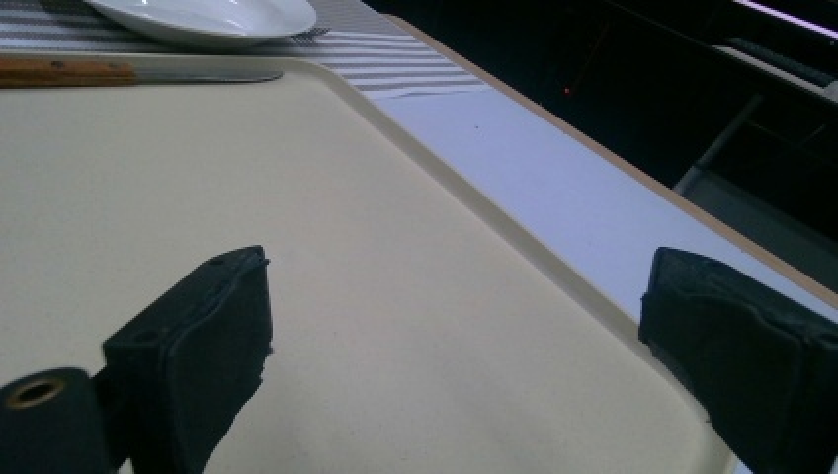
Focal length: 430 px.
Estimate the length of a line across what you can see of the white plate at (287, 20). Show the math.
True size ≈ 13.5 cm
Edges: (123, 24), (313, 24)
Apparent size = 313 − 123 = 190 px
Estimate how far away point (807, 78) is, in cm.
105.0
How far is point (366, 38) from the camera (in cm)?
49.8
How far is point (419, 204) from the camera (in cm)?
26.9
